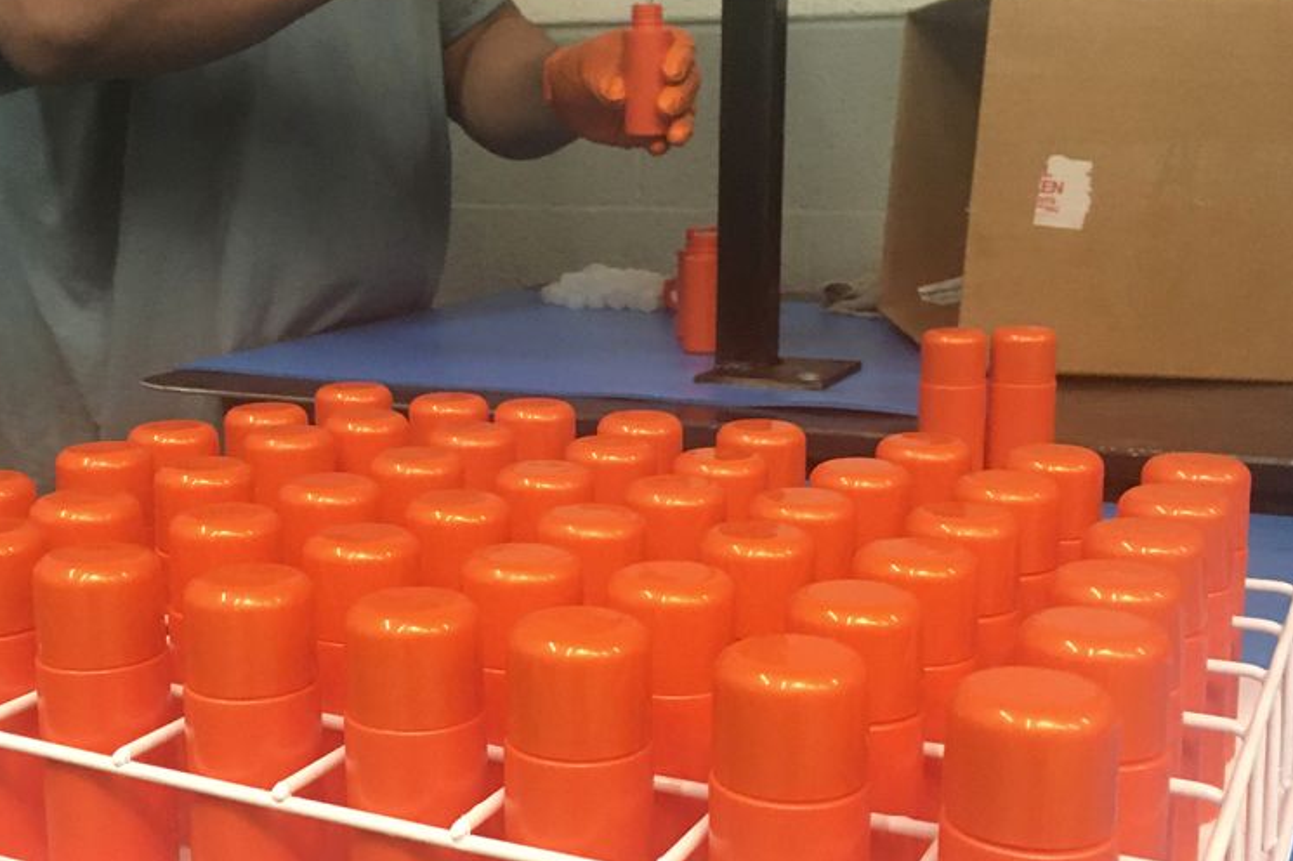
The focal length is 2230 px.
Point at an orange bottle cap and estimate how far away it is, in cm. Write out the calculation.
Position in the image: (1031, 761)
Edge pixels: (995, 667), (1066, 849)
Span in pixels = √((1066 − 995)² + (849 − 667)²) = 195 px
Actual span ≈ 6.4 cm
Depth = focal length × actual span / span in pixels = 2230 × 6.4 / 195 = 73.2 cm
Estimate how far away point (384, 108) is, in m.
1.922
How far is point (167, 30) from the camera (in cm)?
160.5
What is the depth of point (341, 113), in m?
1.884
